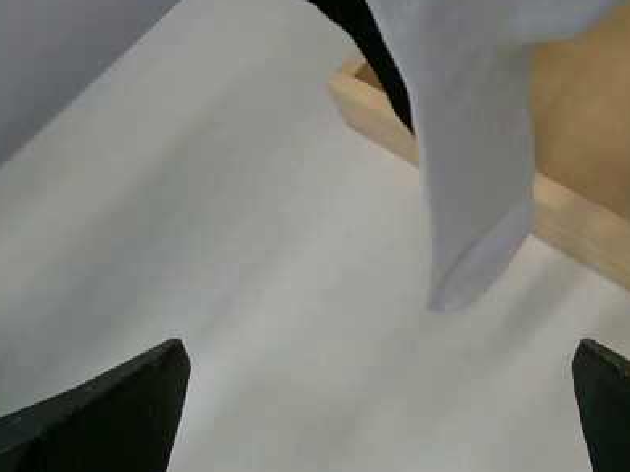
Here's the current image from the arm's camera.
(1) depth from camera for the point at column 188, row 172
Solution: The point at column 188, row 172 sits about 55.2 centimeters away.
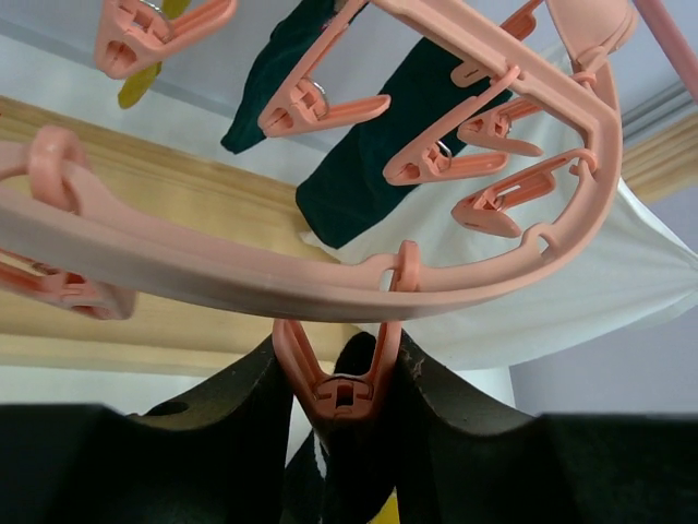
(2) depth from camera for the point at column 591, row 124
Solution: The point at column 591, row 124 sits about 18.3 centimeters away.
